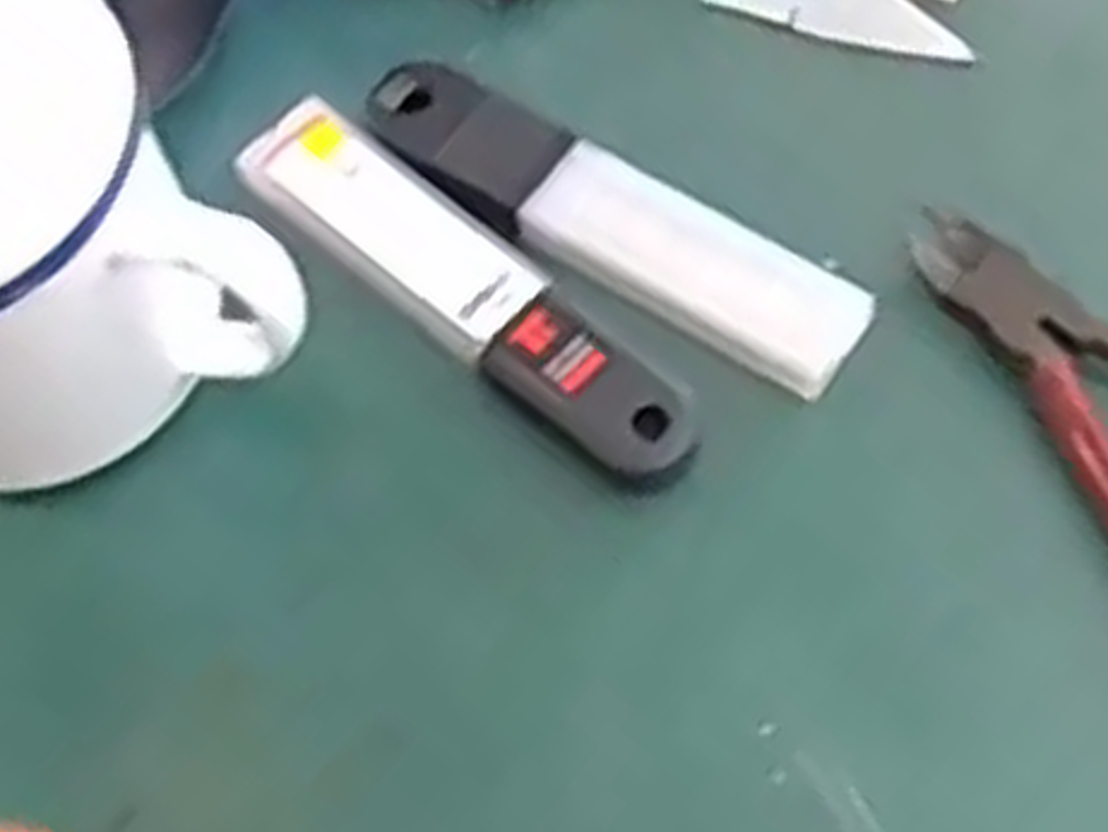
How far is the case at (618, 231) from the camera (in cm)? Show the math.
Edges: (371, 93), (852, 356)
Real size: about 12.5 cm
Size in pixels = sqrt((852 - 371)^2 + (356 - 93)^2) = 548 px
Focal length: about 1860 px
Depth = focal length * real size / size in pixels = 1860 * 12.5 / 548 = 42.4 cm
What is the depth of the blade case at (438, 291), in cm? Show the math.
Edges: (264, 129), (690, 462)
Real size: about 12.0 cm
Size in pixels = sqrt((690 - 264)^2 + (462 - 129)^2) = 541 px
Depth = focal length * real size / size in pixels = 1860 * 12.0 / 541 = 41.3 cm
